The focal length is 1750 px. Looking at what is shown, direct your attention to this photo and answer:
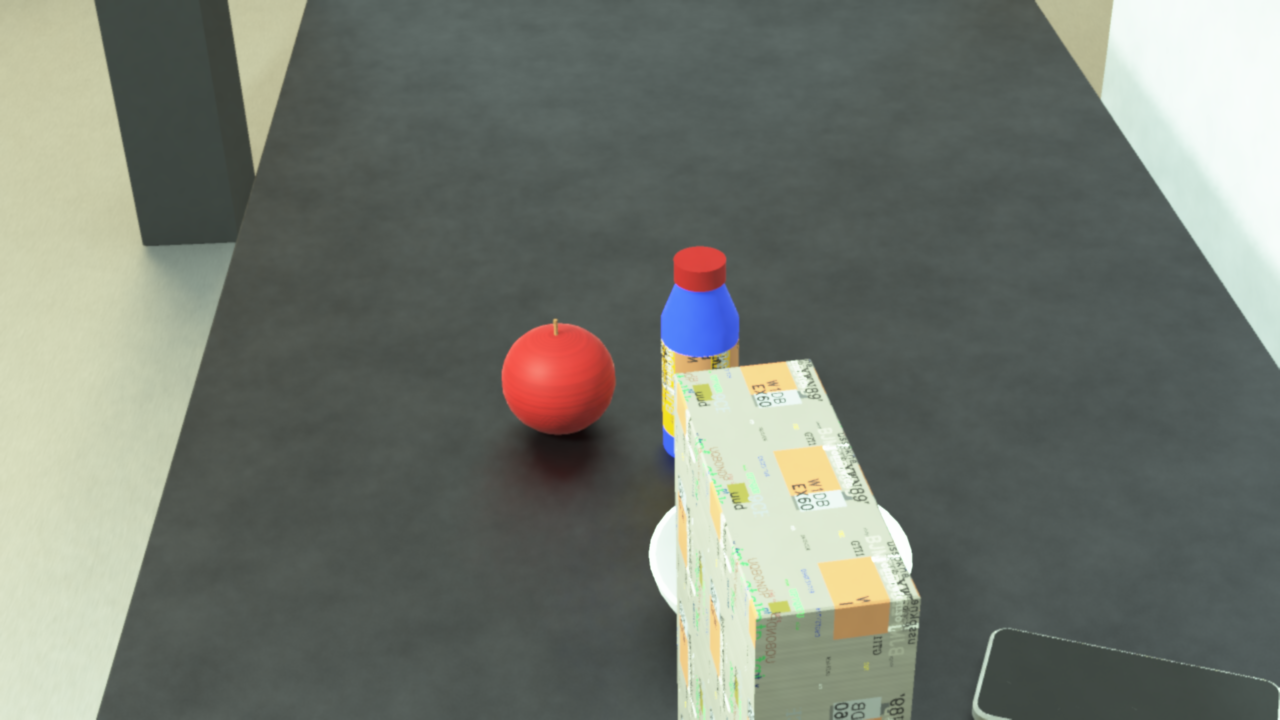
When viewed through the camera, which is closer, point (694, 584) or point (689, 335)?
point (694, 584)

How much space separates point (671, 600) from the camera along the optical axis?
0.89 m

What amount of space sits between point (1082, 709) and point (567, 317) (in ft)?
1.56

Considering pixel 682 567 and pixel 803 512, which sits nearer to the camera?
pixel 803 512

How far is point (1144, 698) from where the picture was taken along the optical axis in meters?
0.86

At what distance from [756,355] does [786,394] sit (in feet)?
1.38

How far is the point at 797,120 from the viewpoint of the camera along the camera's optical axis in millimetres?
1458

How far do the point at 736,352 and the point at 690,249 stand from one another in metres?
0.07

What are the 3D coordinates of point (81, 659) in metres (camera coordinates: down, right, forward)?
(0.317, -0.591, 1.854)

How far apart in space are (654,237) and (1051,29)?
0.53 meters

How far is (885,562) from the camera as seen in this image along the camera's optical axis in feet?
2.09

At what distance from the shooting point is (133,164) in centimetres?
254.3

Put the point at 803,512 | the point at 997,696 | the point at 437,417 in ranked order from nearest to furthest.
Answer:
the point at 803,512 < the point at 997,696 < the point at 437,417

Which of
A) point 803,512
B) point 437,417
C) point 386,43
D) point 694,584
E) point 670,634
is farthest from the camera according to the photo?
point 386,43

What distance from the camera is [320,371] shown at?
114.8 centimetres

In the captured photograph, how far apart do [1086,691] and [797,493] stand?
0.28 metres

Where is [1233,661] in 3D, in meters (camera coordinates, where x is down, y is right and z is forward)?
(0.155, 0.304, 0.898)

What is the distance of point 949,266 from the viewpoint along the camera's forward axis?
1.25 meters

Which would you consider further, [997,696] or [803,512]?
[997,696]

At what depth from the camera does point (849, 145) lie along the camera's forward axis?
4.644ft

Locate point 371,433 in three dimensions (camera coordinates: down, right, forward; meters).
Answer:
(0.046, -0.167, 1.087)

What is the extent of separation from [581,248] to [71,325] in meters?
1.37

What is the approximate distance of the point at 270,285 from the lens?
4.083ft
